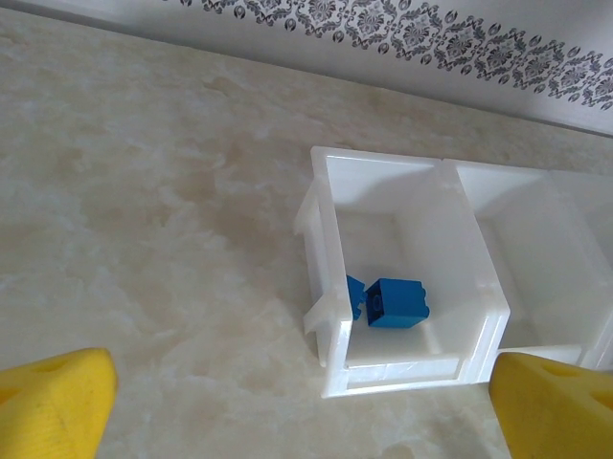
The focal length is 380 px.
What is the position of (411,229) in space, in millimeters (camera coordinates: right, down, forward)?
(106, -3, 360)

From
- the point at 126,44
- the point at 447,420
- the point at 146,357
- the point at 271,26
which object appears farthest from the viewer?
the point at 271,26

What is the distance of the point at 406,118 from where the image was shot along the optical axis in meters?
0.476

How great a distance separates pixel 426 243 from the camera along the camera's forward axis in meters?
0.334

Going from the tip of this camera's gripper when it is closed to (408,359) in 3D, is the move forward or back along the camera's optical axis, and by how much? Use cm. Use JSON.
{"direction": "forward", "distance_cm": 17.7}

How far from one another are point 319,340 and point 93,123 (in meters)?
0.287

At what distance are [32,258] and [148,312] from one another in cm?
9.6

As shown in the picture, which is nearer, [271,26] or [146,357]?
[146,357]

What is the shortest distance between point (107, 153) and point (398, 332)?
30.4 centimetres

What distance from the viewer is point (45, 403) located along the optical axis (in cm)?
7.0

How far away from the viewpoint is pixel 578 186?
374 mm

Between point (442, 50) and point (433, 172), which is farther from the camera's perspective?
point (442, 50)

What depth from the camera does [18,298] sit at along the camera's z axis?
0.262 metres

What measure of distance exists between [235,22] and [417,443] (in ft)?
1.522

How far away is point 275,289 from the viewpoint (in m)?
0.316

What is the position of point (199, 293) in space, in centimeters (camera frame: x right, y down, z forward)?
(-7.9, 4.8, 29.8)

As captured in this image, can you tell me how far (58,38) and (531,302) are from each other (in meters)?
0.555

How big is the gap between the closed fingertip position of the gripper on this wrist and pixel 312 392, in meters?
0.207

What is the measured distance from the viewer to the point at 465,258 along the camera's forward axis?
0.287 metres

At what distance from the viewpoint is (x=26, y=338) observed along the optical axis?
252 millimetres

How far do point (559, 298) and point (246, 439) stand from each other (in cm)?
29.6

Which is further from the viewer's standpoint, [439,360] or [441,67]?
[441,67]

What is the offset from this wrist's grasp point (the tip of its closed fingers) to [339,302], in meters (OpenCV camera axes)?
(0.024, 0.010, 0.145)

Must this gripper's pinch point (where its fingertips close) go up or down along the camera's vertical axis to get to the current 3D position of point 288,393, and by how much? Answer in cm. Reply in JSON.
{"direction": "down", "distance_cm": 8.5}

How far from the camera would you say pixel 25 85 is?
13.90 inches

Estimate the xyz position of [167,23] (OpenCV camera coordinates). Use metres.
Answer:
(-0.155, -0.244, 0.435)

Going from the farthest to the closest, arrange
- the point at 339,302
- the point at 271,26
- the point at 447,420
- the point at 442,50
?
the point at 442,50 → the point at 271,26 → the point at 447,420 → the point at 339,302
